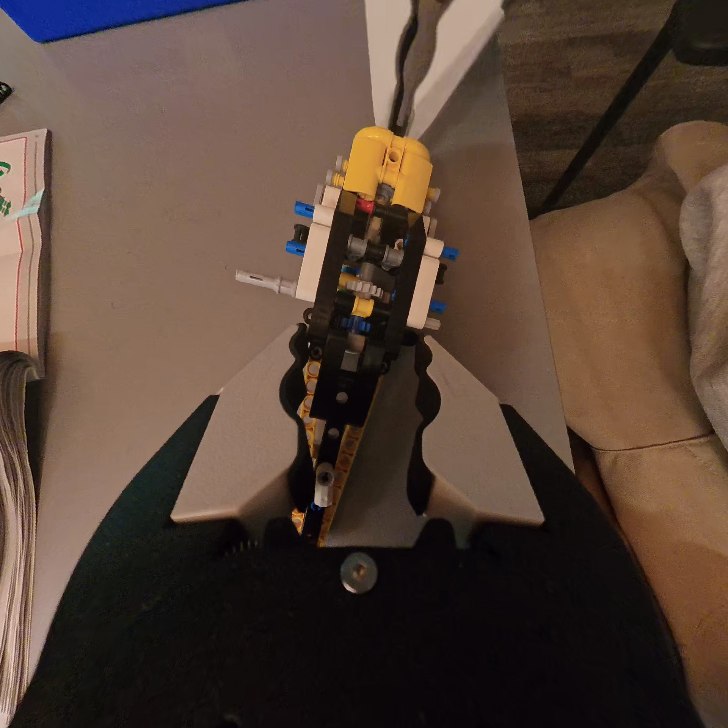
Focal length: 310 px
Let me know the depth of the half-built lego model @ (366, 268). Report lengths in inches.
Looks like 5 in.
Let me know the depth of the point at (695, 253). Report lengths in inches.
Looks like 7 in.
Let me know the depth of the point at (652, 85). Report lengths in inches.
Looks like 42 in.
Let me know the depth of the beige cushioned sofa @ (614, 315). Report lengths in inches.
Looks like 8 in.
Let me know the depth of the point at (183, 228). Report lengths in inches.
Looks like 8 in.
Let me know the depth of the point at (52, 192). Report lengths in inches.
Looks like 9 in.
